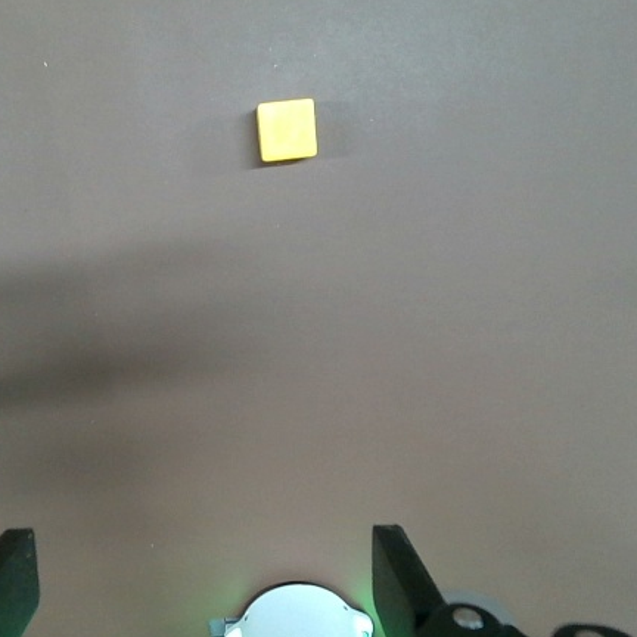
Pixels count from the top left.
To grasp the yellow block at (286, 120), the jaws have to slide right.
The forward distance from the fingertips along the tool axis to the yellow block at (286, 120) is 37.2 centimetres.
